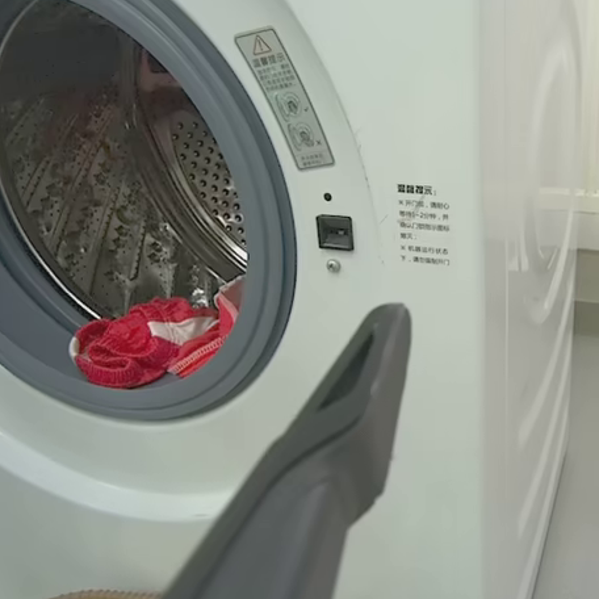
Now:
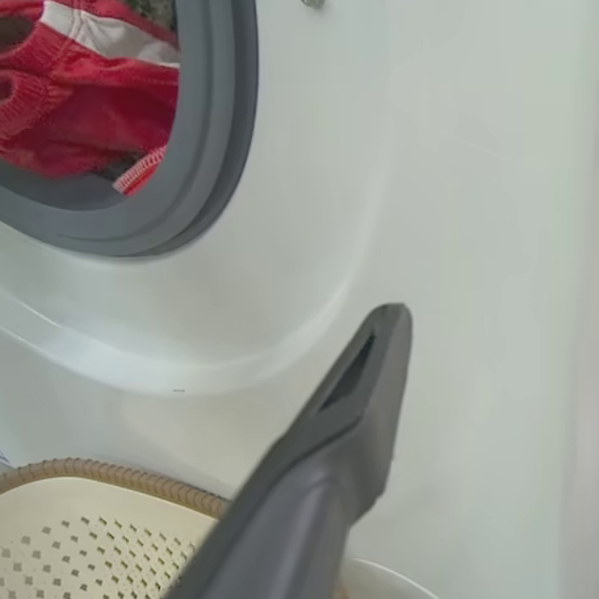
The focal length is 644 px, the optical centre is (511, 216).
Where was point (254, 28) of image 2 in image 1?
[295, 279]
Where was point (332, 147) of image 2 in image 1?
[338, 341]
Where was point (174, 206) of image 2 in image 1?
[218, 381]
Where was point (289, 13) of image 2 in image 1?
[318, 273]
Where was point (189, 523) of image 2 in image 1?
out of view
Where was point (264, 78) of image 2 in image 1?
[298, 304]
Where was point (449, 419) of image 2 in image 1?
[406, 502]
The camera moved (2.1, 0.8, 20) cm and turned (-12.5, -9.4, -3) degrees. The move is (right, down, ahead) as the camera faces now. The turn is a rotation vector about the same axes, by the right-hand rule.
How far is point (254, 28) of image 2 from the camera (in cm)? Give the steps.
In image 1: (295, 279)
Lens distortion: small
Without the rotation = (295, 279) rotated by (12.5, 9.4, 3) degrees = (408, 130)
Disparity in x = 408 - 254 = 154 px
Pixels from centre = 408 - 511 = -103 px
Depth = (focal length × move right - pixels from centre × move ahead) / disparity = (644 × 2.1 - (-103) × 20) / 154 = (1352.4 - (-2060)) / 154 = 3412.4 / 154 = 22.2 cm
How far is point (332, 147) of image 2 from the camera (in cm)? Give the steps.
In image 1: (338, 341)
Lens distortion: small
Without the rotation = (338, 341) rotated by (12.5, 9.4, 3) degrees = (447, 191)
Disparity in x = 447 - 332 = 115 px
Pixels from centre = 447 - 511 = -64 px
Depth = (focal length × move right - pixels from centre × move ahead) / disparity = (644 × 2.1 - (-64) × 20) / 115 = (1352.4 - (-1280)) / 115 = 2632.4 / 115 = 22.9 cm
